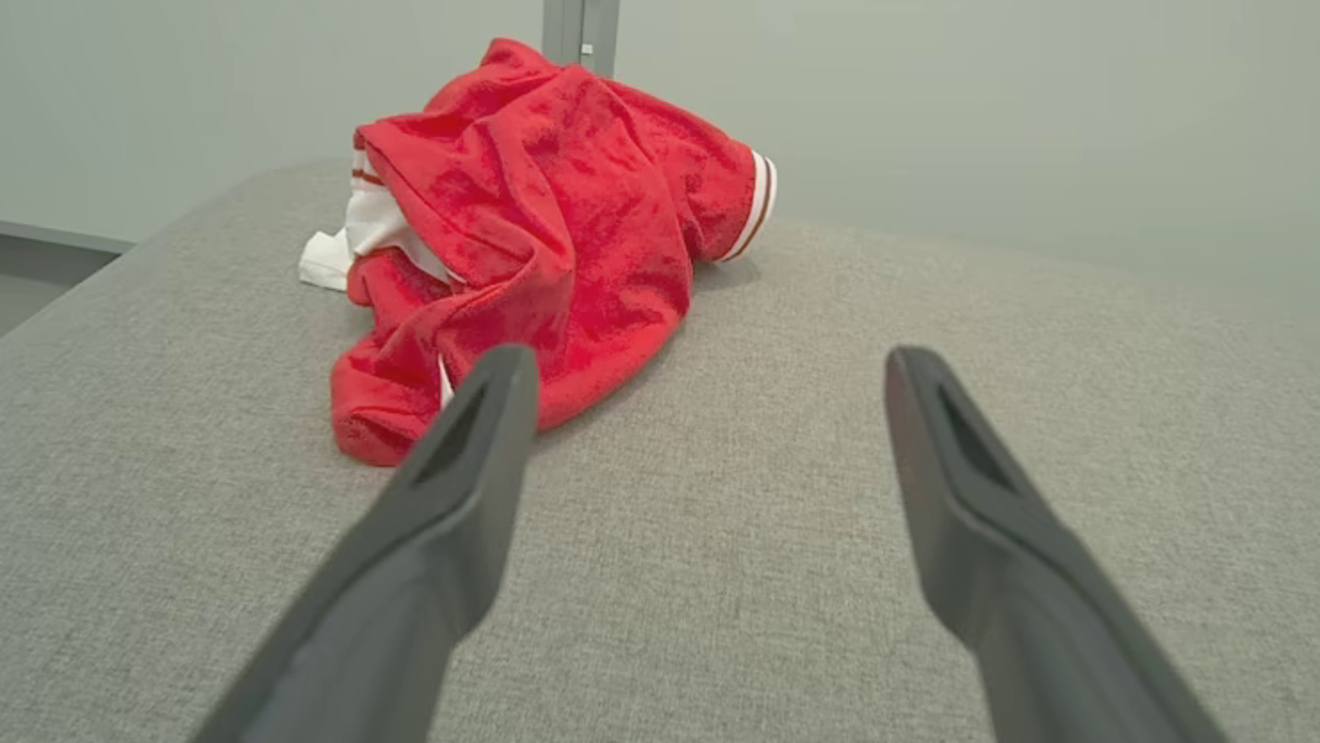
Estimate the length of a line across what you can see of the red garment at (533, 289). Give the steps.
Real span ≈ 13.8 cm
Opposite edges: (348, 214), (665, 344)
Span in pixels = √((665 - 348)² + (344 - 214)²) = 343 px
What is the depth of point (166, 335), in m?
0.34
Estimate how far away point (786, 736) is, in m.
0.24
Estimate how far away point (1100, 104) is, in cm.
74.8
